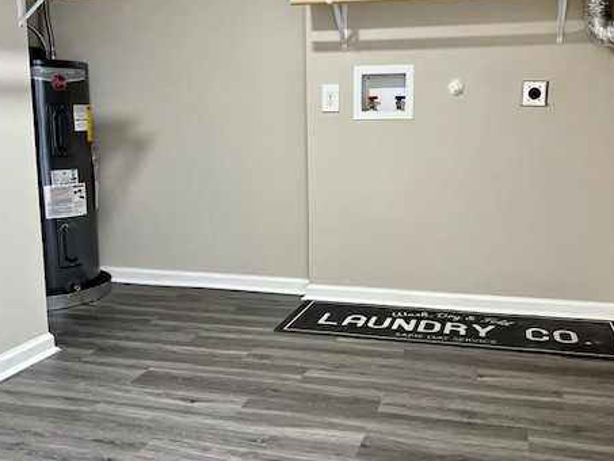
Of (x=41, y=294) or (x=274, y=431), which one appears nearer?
(x=274, y=431)

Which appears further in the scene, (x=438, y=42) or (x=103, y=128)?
(x=103, y=128)

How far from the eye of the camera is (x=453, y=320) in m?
3.61

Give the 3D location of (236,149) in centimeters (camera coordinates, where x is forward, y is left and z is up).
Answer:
(425, 45, 52)

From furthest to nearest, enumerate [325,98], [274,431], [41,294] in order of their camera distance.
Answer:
[325,98] → [41,294] → [274,431]

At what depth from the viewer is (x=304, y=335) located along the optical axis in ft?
11.4

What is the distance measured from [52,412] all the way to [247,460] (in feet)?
2.90

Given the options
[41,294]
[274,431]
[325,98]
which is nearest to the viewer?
[274,431]

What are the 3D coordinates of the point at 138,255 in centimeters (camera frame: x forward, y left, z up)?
(456, 114, -17)

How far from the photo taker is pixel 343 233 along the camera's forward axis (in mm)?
3970

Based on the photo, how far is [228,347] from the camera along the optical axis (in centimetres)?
333

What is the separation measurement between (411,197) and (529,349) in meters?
1.09

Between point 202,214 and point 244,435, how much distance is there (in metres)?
2.17

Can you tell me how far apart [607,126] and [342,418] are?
83.3 inches

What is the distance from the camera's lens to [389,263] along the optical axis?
391cm

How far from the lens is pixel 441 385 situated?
9.28 feet

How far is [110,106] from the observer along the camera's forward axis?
446cm

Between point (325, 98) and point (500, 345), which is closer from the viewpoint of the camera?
point (500, 345)

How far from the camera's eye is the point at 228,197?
431 cm

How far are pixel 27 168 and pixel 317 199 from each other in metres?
1.63

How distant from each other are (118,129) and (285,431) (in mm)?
2717

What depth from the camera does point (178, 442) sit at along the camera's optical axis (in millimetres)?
2402

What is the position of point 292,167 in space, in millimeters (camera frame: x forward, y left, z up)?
(4163, 92, 396)
